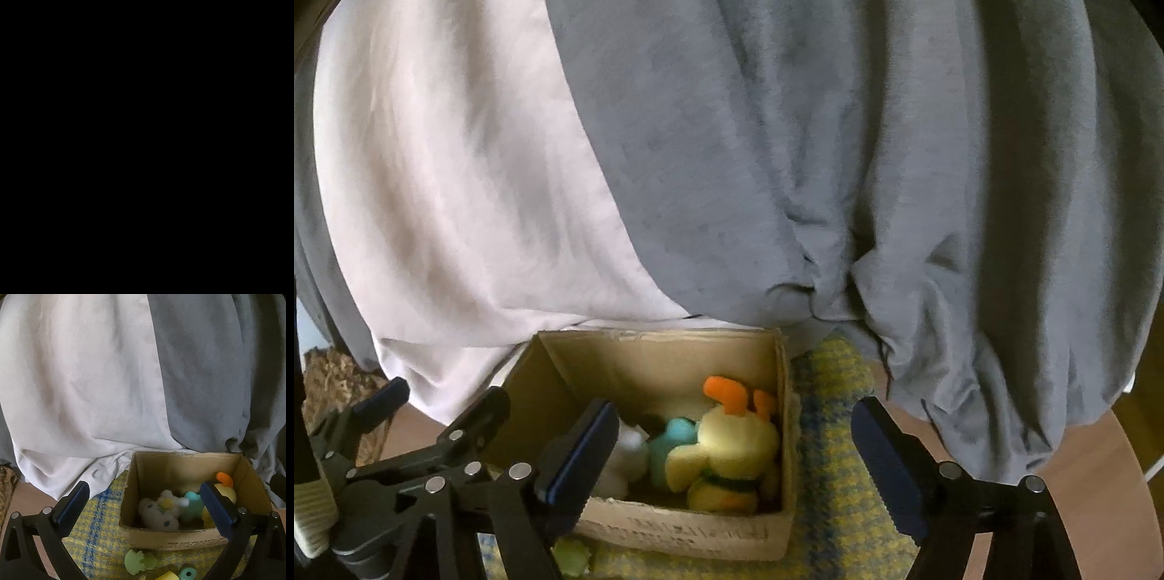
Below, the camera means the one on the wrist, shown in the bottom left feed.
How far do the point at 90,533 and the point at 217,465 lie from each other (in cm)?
32.2

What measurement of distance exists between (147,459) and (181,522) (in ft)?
0.536

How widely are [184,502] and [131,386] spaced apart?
0.805ft

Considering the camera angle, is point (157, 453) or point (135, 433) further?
point (135, 433)

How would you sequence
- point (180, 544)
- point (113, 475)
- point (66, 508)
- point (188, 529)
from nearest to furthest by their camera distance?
point (66, 508), point (180, 544), point (188, 529), point (113, 475)

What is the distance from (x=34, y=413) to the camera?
0.185 metres

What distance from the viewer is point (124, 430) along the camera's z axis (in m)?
0.290

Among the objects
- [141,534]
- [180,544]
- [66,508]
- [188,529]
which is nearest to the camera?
[66,508]

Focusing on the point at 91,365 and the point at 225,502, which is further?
the point at 91,365

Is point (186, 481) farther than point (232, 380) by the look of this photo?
Yes

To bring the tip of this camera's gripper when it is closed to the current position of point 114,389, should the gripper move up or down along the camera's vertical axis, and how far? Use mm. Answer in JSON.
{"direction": "up", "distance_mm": 126}

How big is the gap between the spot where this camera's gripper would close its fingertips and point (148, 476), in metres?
0.156

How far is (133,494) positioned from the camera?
22.9cm

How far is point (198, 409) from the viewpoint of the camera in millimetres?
282

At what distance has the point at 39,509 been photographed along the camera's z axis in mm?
277

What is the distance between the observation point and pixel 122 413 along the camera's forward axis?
0.848 ft

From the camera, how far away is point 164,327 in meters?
0.207

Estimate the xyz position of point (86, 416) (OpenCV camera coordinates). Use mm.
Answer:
(-126, -45, 281)

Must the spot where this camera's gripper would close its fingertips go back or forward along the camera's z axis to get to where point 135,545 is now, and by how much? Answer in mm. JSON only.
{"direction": "forward", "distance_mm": 45}

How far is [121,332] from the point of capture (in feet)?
0.636

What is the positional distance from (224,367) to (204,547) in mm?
362

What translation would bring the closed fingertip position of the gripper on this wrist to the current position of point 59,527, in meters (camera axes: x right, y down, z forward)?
(-0.050, 0.011, -0.075)

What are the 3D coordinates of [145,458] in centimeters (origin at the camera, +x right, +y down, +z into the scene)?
(0.5, 4.1, 25.4)

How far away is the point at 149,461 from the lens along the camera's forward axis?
0.841 feet

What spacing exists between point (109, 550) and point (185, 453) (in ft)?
0.856

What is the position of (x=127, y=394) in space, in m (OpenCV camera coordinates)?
(-0.029, -0.078, 0.241)

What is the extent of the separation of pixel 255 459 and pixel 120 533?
444mm
